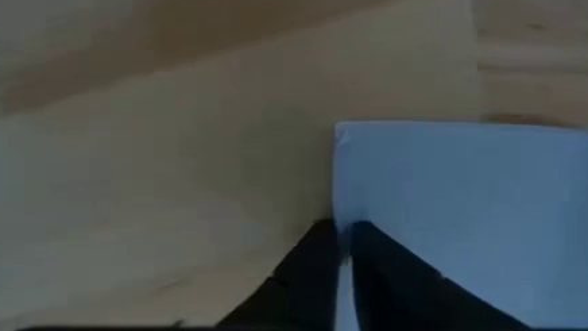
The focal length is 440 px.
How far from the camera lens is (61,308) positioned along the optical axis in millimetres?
106

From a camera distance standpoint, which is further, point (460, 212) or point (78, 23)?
point (460, 212)

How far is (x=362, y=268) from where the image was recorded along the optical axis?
88mm

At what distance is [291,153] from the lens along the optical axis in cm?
9.6

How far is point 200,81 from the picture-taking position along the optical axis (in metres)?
0.088

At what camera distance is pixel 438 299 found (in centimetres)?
6.5

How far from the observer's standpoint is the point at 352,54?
0.089m

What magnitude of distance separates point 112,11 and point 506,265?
111 mm

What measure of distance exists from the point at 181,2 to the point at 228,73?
1.6cm

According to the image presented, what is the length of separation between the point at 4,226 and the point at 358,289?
0.078 metres

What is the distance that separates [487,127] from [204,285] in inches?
3.05

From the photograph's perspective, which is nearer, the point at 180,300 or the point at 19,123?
the point at 19,123

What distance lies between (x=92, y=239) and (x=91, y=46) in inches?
1.70

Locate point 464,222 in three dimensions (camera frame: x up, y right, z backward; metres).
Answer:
(-0.014, 0.043, -0.108)

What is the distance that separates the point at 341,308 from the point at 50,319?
0.233ft

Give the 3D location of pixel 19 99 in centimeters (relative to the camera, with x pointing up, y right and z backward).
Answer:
(1.3, -5.2, -8.5)

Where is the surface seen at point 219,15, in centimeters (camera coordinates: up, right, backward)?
(2.8, -1.4, -8.3)

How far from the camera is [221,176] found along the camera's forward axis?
97 mm

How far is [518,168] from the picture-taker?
10.3 centimetres

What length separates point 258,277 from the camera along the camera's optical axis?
110 millimetres
